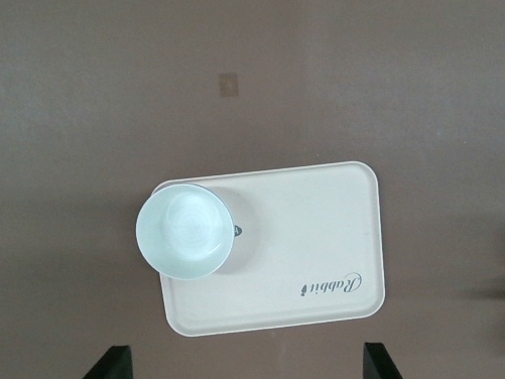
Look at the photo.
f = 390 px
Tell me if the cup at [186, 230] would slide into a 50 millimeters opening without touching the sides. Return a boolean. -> False
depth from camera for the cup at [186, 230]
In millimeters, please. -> 515
